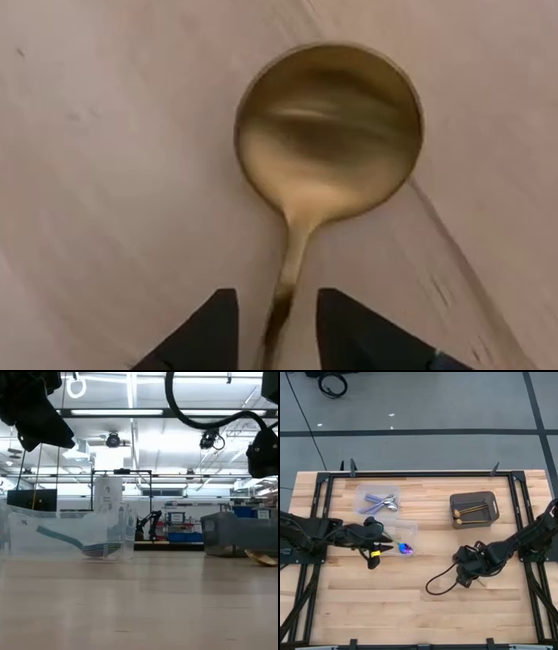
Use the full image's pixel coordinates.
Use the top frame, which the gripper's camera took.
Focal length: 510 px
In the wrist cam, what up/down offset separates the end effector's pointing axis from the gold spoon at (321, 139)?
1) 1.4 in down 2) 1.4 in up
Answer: 2
